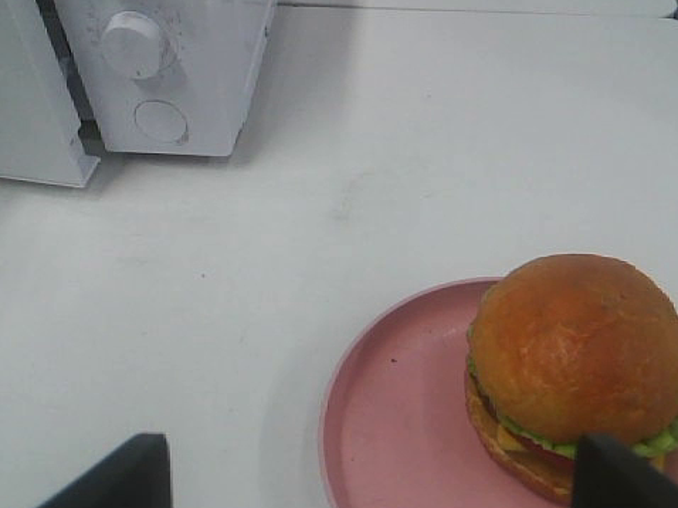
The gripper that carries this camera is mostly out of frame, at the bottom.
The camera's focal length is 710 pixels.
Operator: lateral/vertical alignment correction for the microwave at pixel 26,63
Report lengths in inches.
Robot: 8.4 inches left, 1.9 inches up
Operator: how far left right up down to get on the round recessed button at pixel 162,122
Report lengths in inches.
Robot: 5.5 inches left, 0.4 inches up
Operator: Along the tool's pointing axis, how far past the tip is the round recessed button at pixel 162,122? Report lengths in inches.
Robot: 16.0 inches
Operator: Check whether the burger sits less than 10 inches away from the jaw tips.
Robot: yes
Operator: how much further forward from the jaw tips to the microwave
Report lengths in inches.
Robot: 14.9 inches
